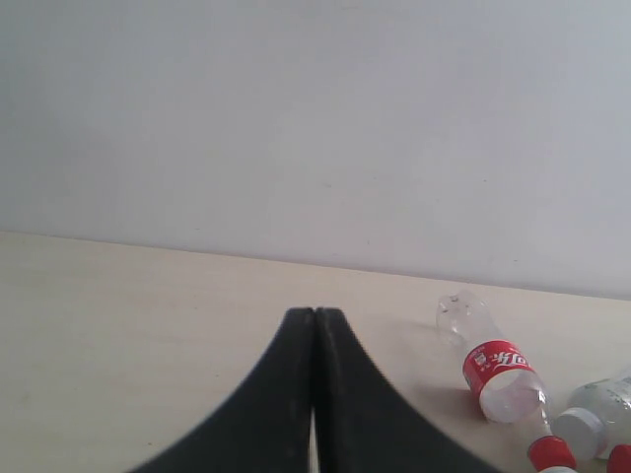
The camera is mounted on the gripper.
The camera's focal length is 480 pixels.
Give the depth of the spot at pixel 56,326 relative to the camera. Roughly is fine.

48 cm

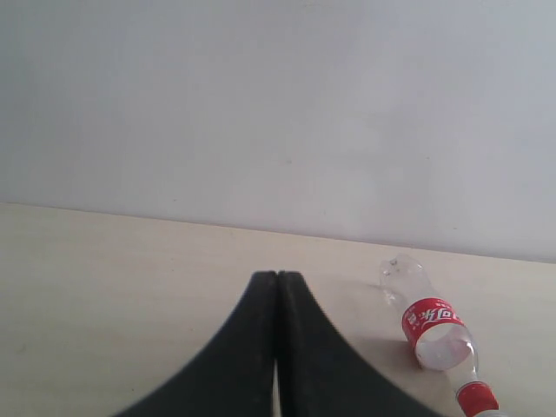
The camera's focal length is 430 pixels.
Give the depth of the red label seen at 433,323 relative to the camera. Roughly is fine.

45 cm

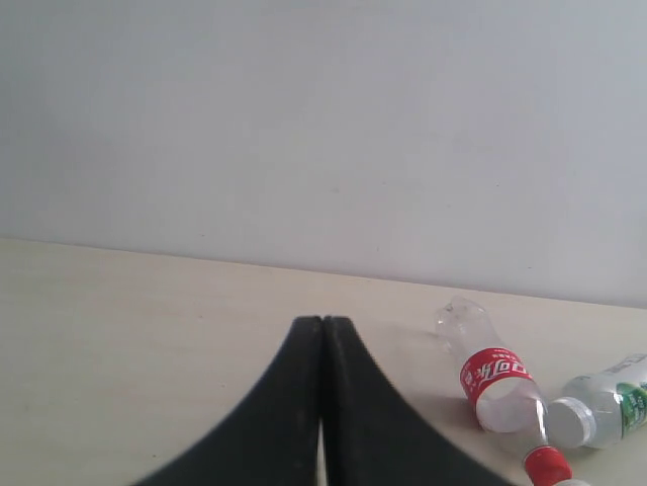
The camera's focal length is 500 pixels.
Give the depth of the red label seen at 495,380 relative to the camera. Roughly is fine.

44 cm

